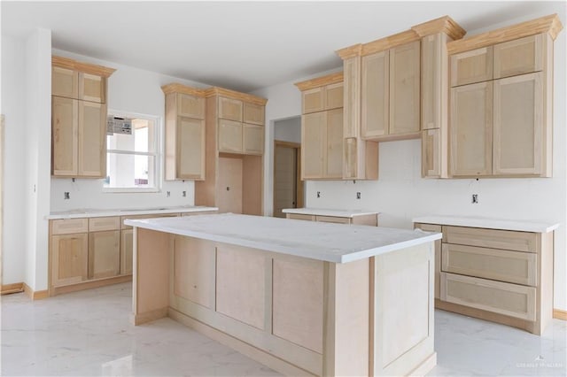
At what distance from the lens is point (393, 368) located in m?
2.12

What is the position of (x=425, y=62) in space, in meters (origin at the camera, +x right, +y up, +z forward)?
(1.47, 1.31, 3.83)

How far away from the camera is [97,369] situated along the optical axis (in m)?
2.36

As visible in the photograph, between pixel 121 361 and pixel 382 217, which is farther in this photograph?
pixel 382 217

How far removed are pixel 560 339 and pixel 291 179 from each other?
16.9ft

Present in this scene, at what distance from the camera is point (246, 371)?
235cm

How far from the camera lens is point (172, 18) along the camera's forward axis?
374 cm

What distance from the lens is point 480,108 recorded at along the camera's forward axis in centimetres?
359

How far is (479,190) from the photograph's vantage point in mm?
3865

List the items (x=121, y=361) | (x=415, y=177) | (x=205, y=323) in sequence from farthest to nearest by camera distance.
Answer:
(x=415, y=177), (x=205, y=323), (x=121, y=361)

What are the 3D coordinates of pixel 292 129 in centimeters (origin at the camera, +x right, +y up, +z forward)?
(18, 115, 722)

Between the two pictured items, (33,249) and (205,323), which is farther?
(33,249)

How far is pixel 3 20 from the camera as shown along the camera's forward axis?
375 cm

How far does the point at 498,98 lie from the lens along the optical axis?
3477 mm

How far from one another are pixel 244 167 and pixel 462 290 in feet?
14.0

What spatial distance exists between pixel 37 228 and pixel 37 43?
1962mm

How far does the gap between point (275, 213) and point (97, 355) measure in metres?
4.45

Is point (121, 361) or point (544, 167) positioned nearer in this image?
point (121, 361)

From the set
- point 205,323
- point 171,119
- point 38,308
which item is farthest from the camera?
point 171,119

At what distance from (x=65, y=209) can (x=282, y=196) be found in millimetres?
3771

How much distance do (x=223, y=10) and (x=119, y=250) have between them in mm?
3002

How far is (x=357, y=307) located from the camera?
6.33 ft

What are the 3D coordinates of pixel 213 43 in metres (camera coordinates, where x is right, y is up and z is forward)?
(-0.84, 1.74, 4.43)
